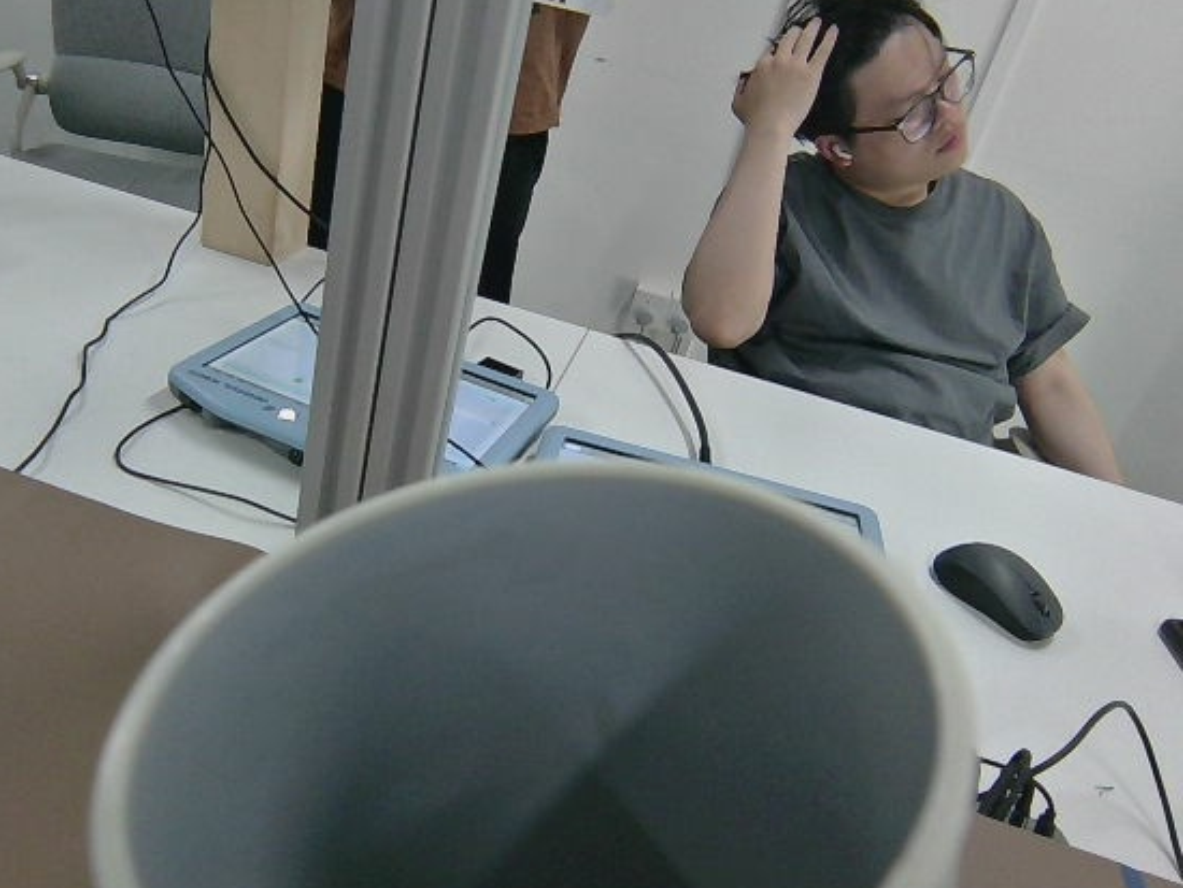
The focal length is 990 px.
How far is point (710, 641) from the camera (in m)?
0.124
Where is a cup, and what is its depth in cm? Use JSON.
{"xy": [564, 708], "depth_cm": 13.9}
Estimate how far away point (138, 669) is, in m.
0.467
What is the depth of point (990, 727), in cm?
70.7
